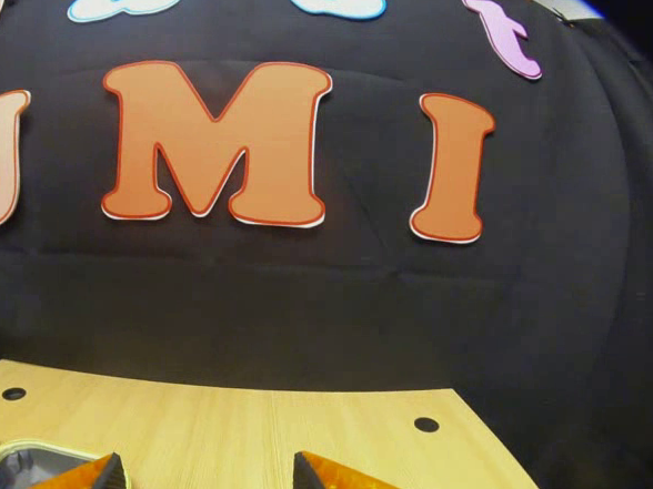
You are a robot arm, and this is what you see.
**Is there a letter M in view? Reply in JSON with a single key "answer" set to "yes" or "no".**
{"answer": "yes"}

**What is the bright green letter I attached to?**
The I is orange, not green; it's on black cloth.

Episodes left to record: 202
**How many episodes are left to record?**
202 episodes

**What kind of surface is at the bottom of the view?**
A light wood-coloured tabletop.

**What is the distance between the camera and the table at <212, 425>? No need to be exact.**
about 49 cm

